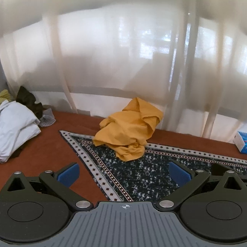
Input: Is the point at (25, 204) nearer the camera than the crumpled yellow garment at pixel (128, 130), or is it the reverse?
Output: point at (25, 204)
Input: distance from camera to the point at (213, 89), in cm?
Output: 46
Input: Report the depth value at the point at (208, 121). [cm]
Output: 54
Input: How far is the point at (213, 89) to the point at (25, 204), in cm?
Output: 59
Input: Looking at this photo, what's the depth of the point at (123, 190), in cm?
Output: 38
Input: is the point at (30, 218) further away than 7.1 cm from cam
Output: nope
